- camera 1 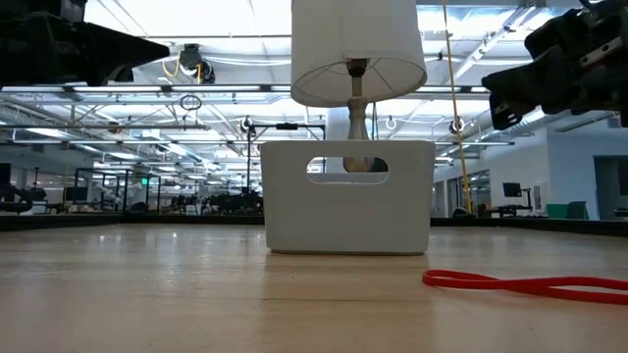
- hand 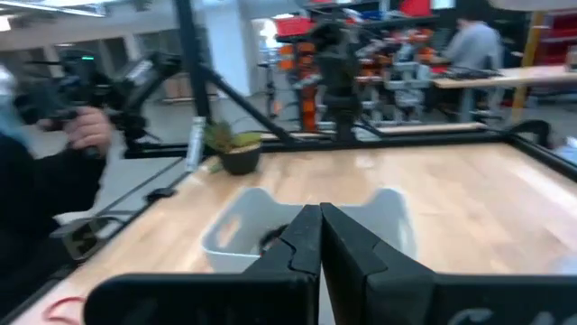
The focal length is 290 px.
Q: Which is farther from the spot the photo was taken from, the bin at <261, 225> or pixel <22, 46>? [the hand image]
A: Looks like pixel <22, 46>.
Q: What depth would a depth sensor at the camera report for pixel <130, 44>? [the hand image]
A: About 4691 mm.
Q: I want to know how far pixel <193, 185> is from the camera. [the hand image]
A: Looks like 611 mm.
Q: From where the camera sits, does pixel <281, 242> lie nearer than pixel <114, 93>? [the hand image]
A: yes
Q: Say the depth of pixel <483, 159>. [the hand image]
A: 587 mm.
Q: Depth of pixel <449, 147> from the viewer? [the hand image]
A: Maybe 665 mm.
